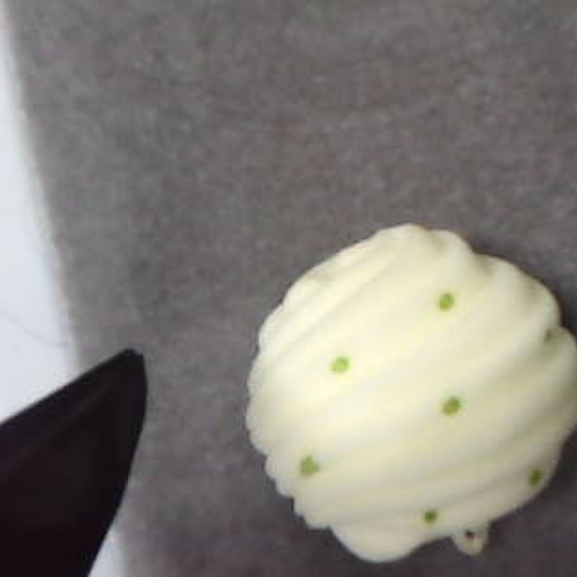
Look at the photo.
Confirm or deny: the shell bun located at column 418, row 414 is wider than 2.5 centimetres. yes
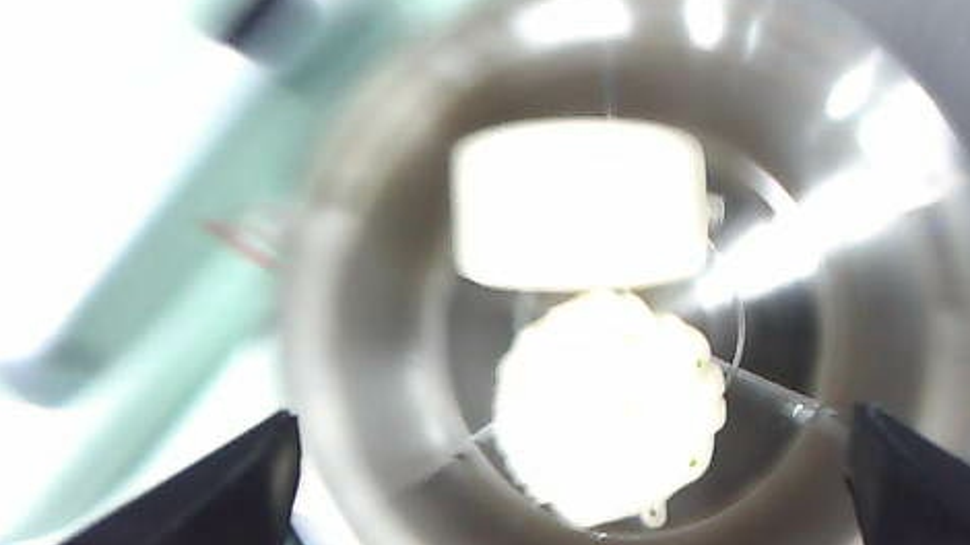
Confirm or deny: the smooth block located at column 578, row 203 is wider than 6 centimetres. no
